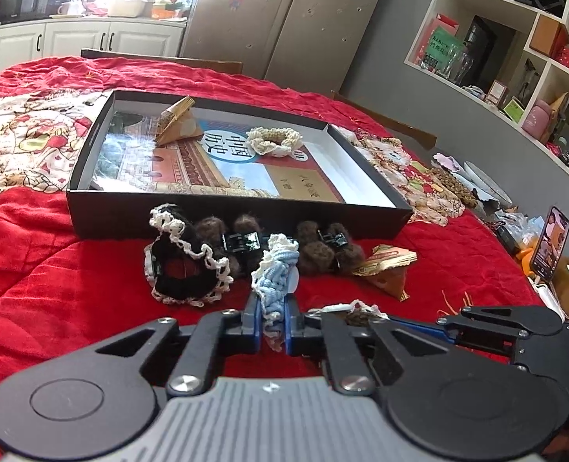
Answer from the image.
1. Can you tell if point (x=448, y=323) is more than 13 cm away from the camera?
Yes
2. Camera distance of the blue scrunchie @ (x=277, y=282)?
About 14.7 cm.
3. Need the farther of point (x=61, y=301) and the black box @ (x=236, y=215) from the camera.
The black box @ (x=236, y=215) sits farther back.
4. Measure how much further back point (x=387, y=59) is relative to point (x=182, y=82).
About 83.3 cm further away.
